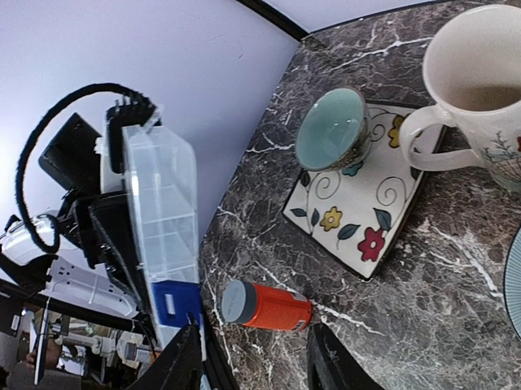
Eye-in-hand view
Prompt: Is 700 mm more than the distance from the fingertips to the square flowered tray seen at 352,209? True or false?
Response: True

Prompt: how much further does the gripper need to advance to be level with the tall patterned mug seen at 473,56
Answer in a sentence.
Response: Along where the gripper points, the separation between its tips and the tall patterned mug seen at 473,56 is 111 mm.

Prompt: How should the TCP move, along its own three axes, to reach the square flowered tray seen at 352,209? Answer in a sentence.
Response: The fingertips will meet the square flowered tray seen at 352,209 after a gripper-frame move of 123 mm to the right, 72 mm down and 233 mm forward.

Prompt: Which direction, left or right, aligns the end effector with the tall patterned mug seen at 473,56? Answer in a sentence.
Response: Horizontally, the tall patterned mug seen at 473,56 is offset from the gripper to the right.

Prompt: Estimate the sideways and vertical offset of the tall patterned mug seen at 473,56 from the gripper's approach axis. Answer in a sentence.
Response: The alignment correction needed for the tall patterned mug seen at 473,56 in the gripper's own frame is 161 mm to the right and 118 mm up.

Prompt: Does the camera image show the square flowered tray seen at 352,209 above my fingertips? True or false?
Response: True.

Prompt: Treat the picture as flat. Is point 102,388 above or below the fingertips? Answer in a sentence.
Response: Point 102,388 appears below the fingertips in the picture.

